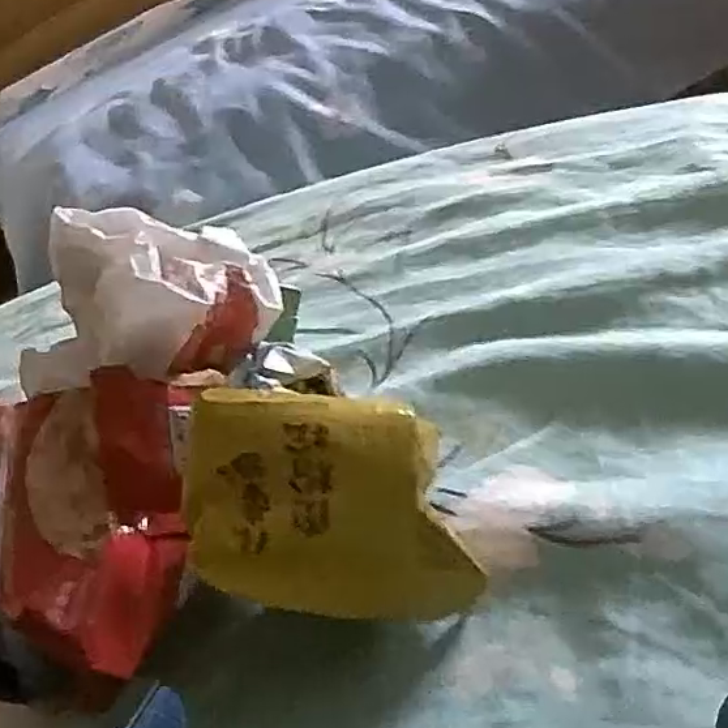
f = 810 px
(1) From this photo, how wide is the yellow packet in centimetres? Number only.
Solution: 5
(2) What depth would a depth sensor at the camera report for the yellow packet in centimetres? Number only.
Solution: 17
